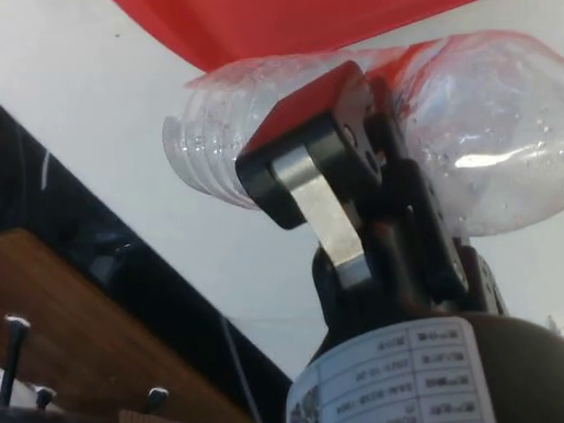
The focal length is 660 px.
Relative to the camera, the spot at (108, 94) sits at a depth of 23.1in.
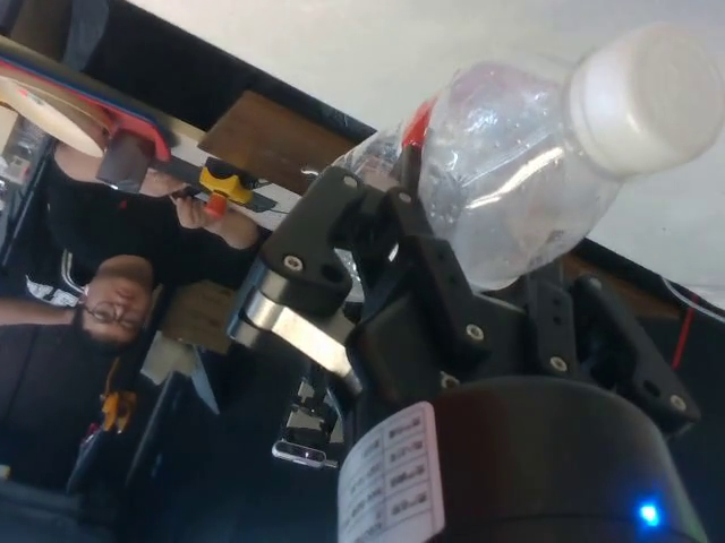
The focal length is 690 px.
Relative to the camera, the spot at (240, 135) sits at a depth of 41.5in.
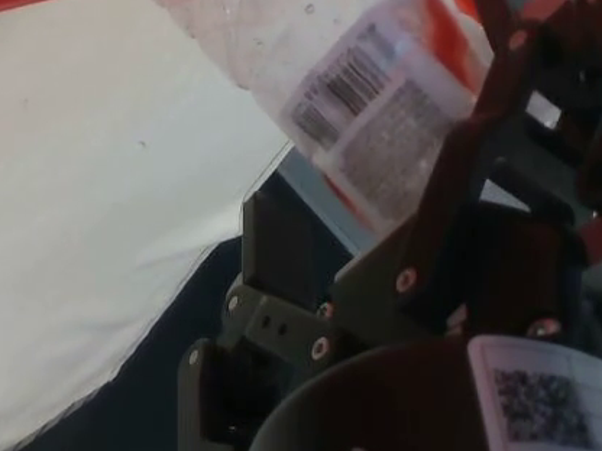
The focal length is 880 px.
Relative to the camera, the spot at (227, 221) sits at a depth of 33.9in.
